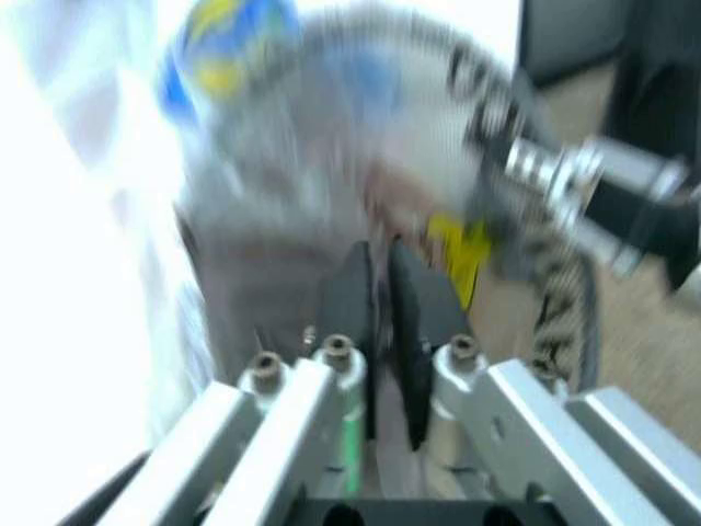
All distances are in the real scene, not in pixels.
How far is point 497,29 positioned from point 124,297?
602 mm

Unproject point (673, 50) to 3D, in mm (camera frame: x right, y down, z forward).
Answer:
(516, -257, 570)

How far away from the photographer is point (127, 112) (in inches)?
11.33

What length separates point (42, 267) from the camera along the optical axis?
346 mm

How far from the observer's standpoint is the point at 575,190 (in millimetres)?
213

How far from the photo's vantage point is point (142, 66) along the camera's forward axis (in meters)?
0.288

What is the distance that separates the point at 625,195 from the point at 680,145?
59.2cm

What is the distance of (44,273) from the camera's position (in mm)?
349

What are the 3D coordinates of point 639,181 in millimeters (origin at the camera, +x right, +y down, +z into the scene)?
(157, -34, 193)

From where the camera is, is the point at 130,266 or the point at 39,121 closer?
the point at 39,121

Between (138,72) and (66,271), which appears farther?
(66,271)

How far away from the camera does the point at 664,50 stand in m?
0.580

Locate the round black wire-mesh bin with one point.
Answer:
(547, 296)

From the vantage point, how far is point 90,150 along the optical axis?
273 mm

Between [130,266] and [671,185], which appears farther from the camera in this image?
[130,266]

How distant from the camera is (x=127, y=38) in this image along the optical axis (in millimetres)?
276

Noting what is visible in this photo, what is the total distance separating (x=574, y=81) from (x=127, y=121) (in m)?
0.970

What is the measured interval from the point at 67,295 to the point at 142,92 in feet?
0.633
